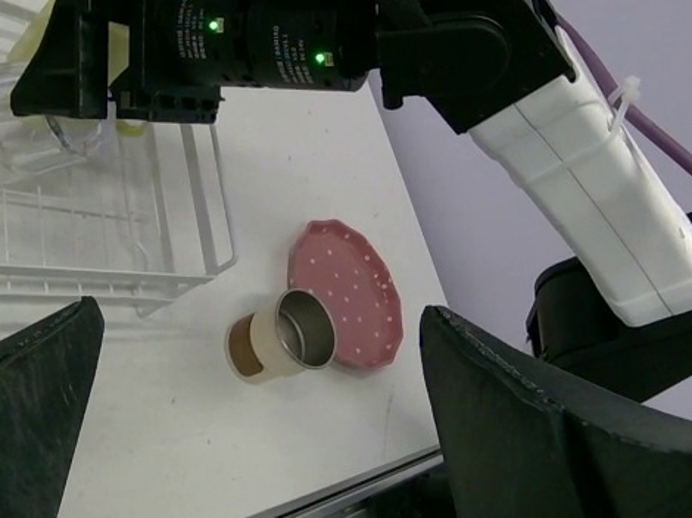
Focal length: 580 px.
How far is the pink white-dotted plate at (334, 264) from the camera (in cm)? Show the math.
True size ≈ 19.5 cm
Edge pixels: (307, 228), (392, 361)
Size in pixels = sqrt((392 - 307)^2 + (361 - 228)^2) = 158 px
Distance from the camera = focal length * true size / size in pixels = 580 * 19.5 / 158 = 71.6 cm
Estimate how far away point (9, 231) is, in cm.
45.7
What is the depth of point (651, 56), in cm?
77.8
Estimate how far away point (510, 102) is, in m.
0.262
